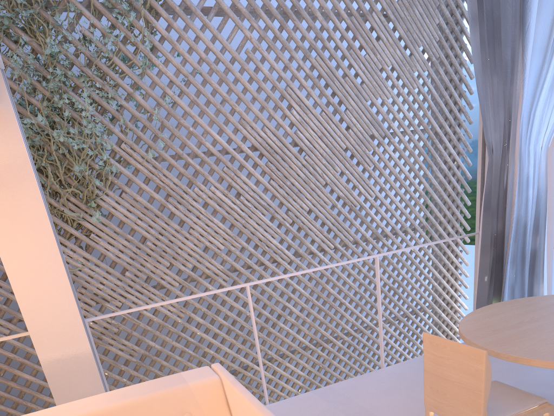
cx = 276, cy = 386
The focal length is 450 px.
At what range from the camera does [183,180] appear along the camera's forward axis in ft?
13.4

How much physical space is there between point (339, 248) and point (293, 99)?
108 centimetres

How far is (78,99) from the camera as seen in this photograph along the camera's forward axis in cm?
248

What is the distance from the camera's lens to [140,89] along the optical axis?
2755 millimetres

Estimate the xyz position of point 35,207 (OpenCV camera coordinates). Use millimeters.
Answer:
(-656, -489, 1211)

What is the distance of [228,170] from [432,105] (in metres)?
1.94

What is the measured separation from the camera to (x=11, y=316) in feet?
12.7

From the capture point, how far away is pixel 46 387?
282 cm

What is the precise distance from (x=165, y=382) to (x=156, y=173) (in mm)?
2121

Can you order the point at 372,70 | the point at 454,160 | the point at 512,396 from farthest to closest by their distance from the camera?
1. the point at 454,160
2. the point at 372,70
3. the point at 512,396

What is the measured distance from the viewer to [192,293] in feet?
10.4

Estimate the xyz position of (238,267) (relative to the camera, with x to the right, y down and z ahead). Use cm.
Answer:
(-28, -86, 323)

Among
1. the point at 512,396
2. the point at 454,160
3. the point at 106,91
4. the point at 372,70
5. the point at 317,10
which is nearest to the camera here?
the point at 512,396

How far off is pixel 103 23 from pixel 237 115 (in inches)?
48.1

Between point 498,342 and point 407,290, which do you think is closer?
point 498,342

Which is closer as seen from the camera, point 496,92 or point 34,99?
point 496,92

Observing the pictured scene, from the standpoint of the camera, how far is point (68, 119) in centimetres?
252

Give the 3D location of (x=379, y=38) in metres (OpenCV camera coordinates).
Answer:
(0.76, -2.58, 3.29)

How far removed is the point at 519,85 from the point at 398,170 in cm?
347

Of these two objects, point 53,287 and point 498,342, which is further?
point 53,287

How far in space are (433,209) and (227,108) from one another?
207 centimetres

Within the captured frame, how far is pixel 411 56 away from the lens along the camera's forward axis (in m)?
3.45

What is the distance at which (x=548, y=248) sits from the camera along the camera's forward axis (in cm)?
176
